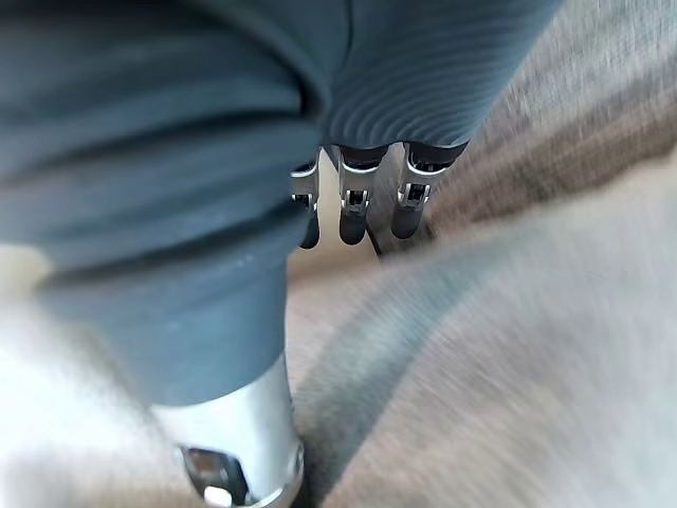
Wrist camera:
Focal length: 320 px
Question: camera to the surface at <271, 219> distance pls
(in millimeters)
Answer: Close to 66 mm.

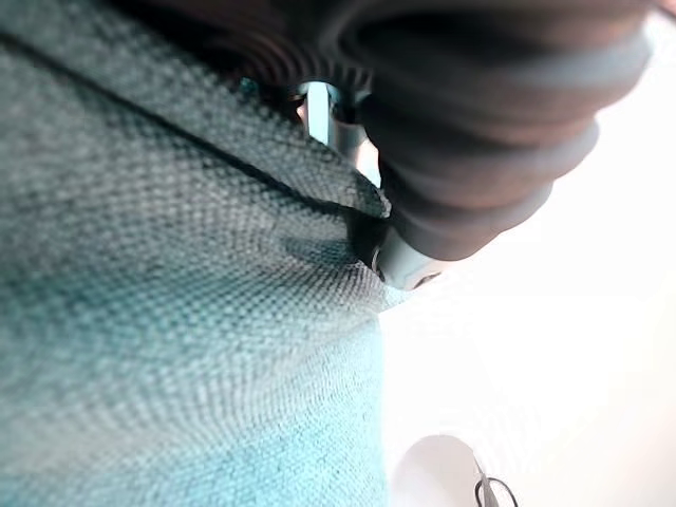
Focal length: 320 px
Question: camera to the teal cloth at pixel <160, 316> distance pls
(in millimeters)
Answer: Close to 71 mm.

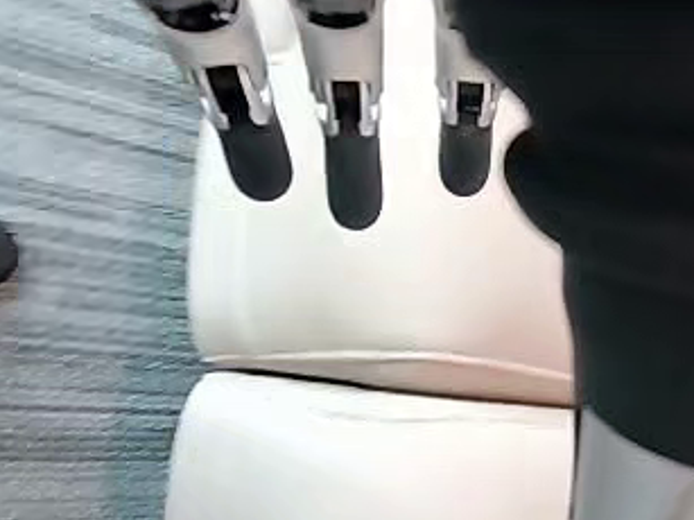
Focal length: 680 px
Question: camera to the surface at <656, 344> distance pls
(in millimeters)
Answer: Close to 59 mm.

